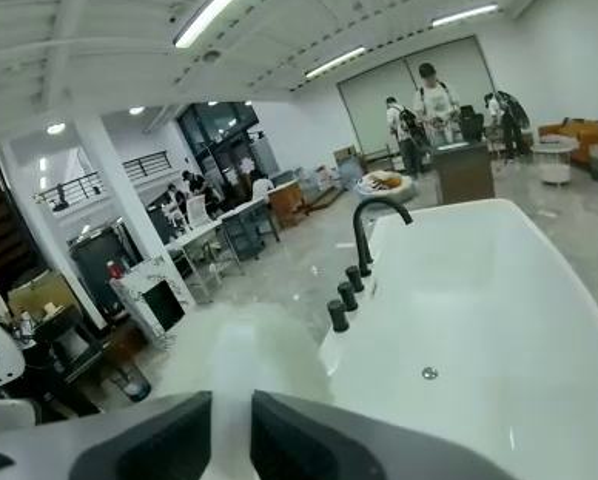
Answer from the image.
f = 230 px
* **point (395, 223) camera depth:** 5 ft.
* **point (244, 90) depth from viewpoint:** 14 ft.
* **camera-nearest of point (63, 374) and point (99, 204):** Point (63, 374).
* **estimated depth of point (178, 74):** 9 ft.
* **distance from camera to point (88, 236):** 6 ft.
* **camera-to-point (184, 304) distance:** 7 ft.
